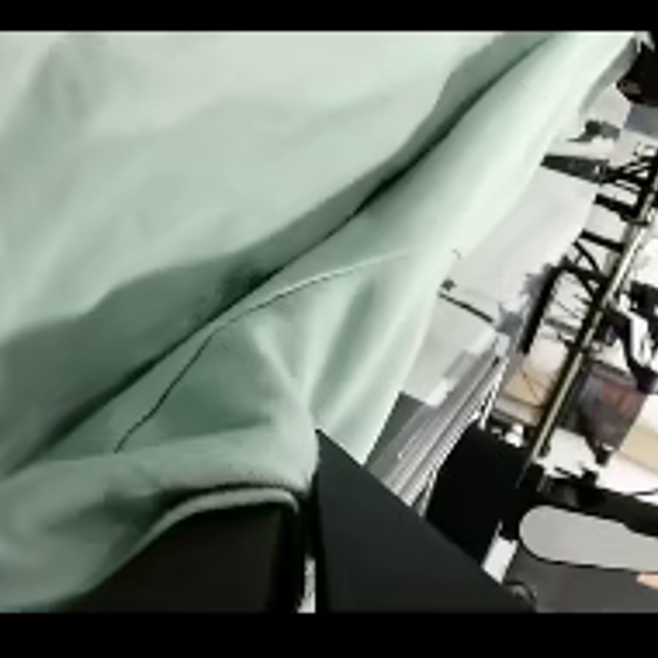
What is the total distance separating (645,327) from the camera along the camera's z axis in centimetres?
292.5

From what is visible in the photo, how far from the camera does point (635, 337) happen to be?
2871 mm

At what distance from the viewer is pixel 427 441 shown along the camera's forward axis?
2.561ft

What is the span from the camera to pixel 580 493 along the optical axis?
79.8 centimetres

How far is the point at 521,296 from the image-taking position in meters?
0.97

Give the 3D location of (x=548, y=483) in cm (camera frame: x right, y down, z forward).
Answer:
(21.1, 14.8, 80.4)

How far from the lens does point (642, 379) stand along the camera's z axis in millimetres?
2651

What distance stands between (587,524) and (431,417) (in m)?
0.18

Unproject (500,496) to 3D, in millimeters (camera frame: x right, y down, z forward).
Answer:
(164, 161, 800)

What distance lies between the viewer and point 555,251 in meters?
1.07

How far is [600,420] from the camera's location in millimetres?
3367

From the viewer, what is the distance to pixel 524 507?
78.9 centimetres

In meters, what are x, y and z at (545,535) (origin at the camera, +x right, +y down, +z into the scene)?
(0.203, 0.193, 0.785)
